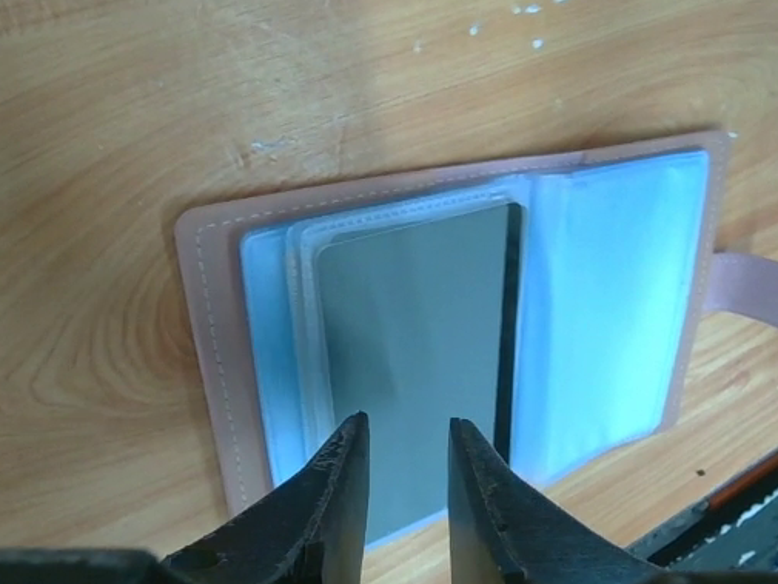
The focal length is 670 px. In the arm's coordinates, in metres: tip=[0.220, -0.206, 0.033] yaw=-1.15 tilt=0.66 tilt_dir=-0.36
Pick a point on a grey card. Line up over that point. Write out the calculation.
Grey card: pixel (409, 279)
Spot straight below the gripper: (379, 404)
Offset right in the picture ≈ 0.005 m
Offset up in the picture ≈ 0.032 m
Picture right, in the arm's axes = (cos(yaw), sin(yaw)) = (cos(-1.15), sin(-1.15)) = (0.408, -0.913)
Picture up, in the arm's axes = (-sin(yaw), cos(yaw)) = (0.913, 0.408)
Move = offset right × picture right + offset up × picture up = 0.005 × (0.408, -0.913) + 0.032 × (0.913, 0.408) = (0.031, 0.008) m
Goal = tip + move = (0.220, -0.206) + (0.031, 0.008) = (0.251, -0.198) m
Length of the move = √(0.031² + 0.008²) = 0.032 m
Lined up before the move (within 0.02 m)? 0.032 ≥ 0.02, so no
